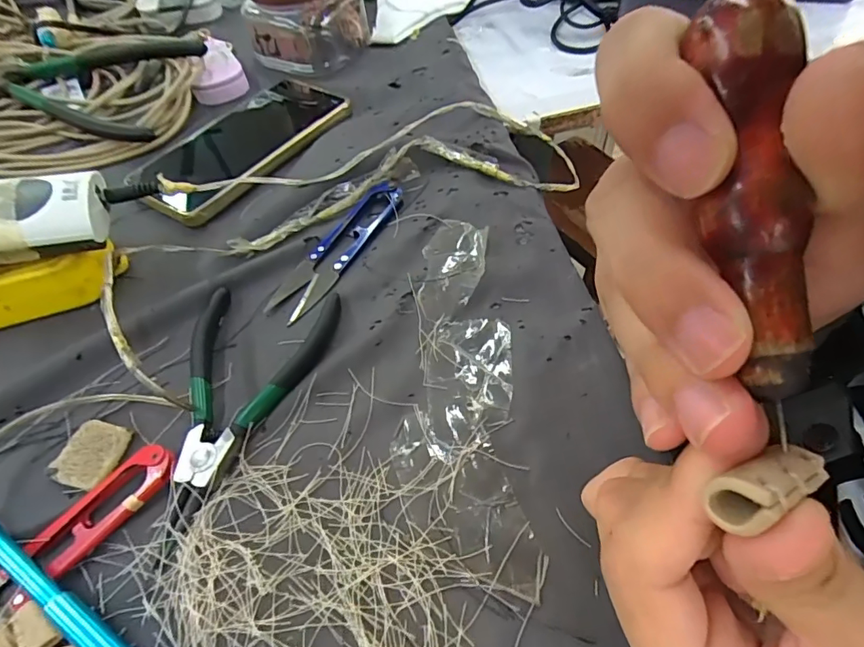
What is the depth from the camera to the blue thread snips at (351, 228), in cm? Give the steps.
Opposite edges: (402, 191), (286, 324)
Real size across the line of sight: about 10.8 cm
Size in pixels = sqrt((402 - 286)^2 + (324 - 191)^2) = 176 px
Focal length: about 480 px
Depth = focal length * real size / size in pixels = 480 * 10.8 / 176 = 29.5 cm
